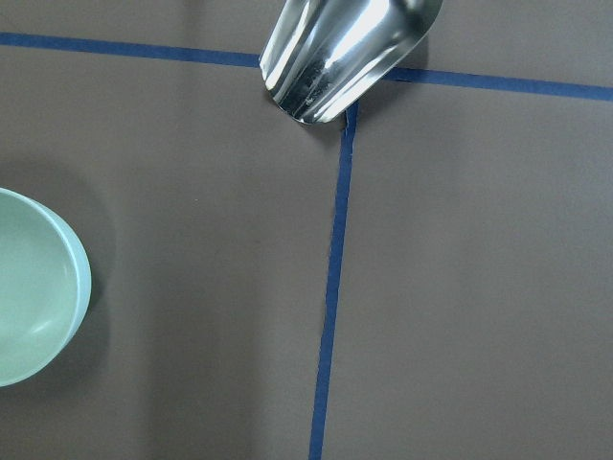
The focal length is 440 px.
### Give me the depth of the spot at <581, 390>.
Around 34.4cm

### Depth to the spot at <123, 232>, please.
Around 34.9cm

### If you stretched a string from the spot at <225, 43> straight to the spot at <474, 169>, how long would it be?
Around 21.5cm

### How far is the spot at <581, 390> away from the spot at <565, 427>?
Around 3.2cm

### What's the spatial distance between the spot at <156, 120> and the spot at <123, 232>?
Around 9.2cm

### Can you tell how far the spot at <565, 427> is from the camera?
Around 34.5cm

